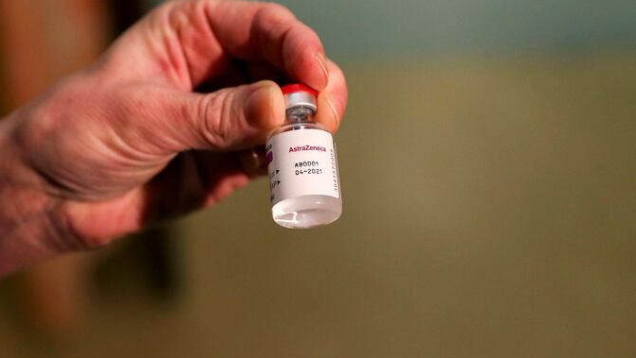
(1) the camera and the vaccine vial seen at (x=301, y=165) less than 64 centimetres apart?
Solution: Yes
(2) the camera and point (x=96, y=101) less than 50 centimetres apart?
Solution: Yes
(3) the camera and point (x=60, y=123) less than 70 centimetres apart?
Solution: Yes
